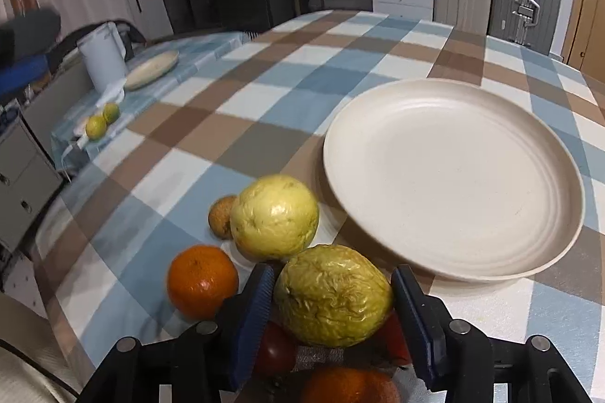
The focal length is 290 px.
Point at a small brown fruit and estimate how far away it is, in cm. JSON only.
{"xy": [221, 216], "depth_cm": 16.7}
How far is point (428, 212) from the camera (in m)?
0.18
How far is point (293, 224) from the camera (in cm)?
14.2
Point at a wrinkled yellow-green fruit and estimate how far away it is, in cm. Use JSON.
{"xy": [332, 295], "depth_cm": 10.3}
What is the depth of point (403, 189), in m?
0.19
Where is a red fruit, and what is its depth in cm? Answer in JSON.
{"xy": [276, 352], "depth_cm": 11.4}
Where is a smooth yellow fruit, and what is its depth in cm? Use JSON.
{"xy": [274, 217], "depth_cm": 13.8}
